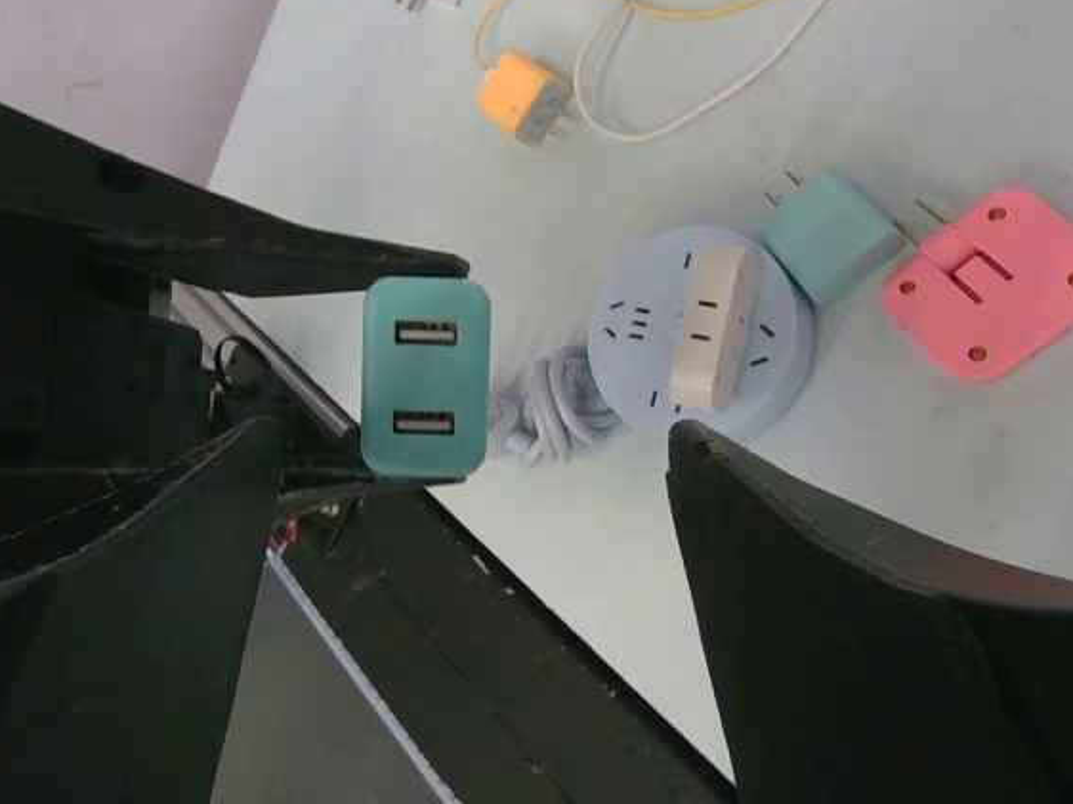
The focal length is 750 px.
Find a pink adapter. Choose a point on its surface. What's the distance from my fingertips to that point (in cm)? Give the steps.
Where the fingertips would meet: at (472, 434), depth ≈ 14.9 cm
Pink adapter: at (986, 296), depth ≈ 27.6 cm
Ahead = object depth − fingertip depth = 27.6 − 14.9 = 12.7 cm
Right of the fingertips ≈ 19.1 cm
Down from the fingertips ≈ -3.7 cm
Straight-line distance = √(ahead² + right² + down²) = √(12.7² + 19.1² + (-3.7)²) = 23.2 cm
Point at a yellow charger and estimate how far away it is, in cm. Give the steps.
Location: (522, 96)
Edge pixels: (487, 74), (557, 121)
Span in pixels = √((557 − 487)² + (121 − 74)²) = 84 px
True span ≈ 5.2 cm
Distance = focal length × true span ÷ span in pixels = 750 × 5.2 ÷ 84 = 46.4 cm
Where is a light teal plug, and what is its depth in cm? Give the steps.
Location: (827, 235)
Edge pixels: (794, 193), (864, 276)
Span in pixels = √((864 − 794)² + (276 − 193)²) = 109 px
True span ≈ 4.5 cm
Distance = focal length × true span ÷ span in pixels = 750 × 4.5 ÷ 109 = 31.0 cm
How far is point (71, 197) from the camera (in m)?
0.145
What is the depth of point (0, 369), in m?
0.154
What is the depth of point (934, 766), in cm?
6.6
